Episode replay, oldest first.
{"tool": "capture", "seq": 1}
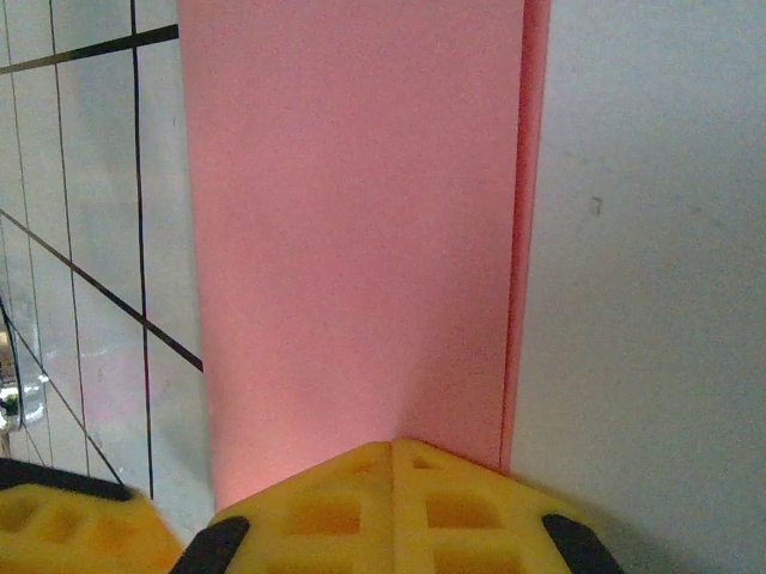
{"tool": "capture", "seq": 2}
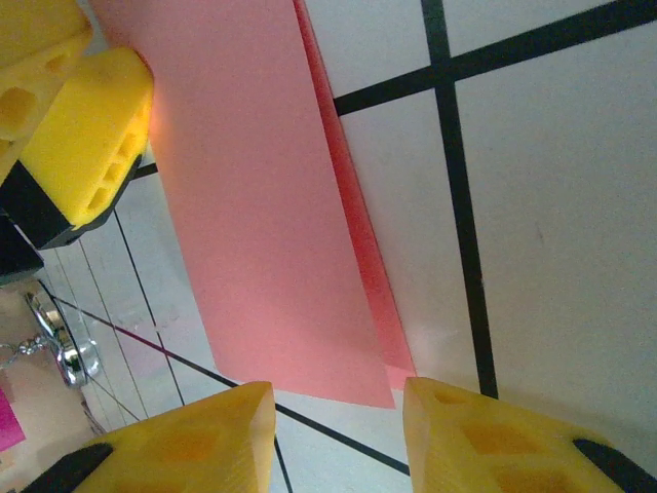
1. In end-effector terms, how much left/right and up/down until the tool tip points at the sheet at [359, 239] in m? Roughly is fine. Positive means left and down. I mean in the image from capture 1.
0.01, -0.04
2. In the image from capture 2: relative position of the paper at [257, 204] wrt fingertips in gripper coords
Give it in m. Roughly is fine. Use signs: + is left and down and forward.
0.02, -0.03, 0.05
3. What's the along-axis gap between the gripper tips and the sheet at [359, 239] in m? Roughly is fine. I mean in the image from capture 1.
0.01
